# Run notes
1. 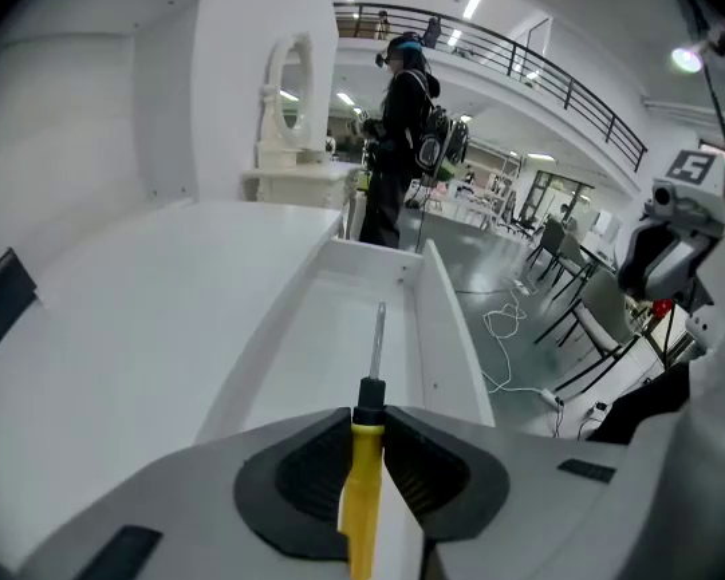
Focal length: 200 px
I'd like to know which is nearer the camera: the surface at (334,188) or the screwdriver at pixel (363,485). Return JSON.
{"value": "screwdriver at pixel (363,485)"}
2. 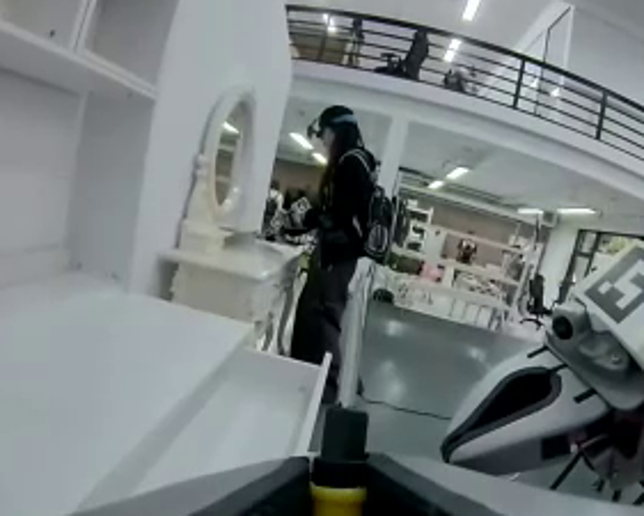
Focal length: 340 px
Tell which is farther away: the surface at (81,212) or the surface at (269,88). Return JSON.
{"value": "surface at (269,88)"}
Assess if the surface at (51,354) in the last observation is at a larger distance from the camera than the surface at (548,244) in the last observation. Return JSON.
{"value": false}
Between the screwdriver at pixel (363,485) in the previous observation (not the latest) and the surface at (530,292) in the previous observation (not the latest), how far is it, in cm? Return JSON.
{"value_cm": 263.9}
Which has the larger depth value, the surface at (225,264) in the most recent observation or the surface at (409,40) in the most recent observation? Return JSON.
{"value": "surface at (409,40) in the most recent observation"}
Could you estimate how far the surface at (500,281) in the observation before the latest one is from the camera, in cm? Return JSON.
{"value_cm": 198.5}
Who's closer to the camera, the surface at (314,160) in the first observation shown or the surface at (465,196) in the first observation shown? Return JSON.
{"value": "surface at (314,160) in the first observation shown"}
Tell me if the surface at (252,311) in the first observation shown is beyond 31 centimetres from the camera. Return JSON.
{"value": false}
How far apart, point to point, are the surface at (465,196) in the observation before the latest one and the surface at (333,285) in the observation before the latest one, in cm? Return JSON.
{"value_cm": 472.5}
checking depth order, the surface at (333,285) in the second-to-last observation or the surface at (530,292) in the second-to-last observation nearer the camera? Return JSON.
{"value": "surface at (333,285) in the second-to-last observation"}
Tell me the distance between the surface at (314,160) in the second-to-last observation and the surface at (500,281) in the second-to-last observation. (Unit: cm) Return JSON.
{"value_cm": 215.8}
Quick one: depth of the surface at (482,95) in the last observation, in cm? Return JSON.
{"value_cm": 417.8}
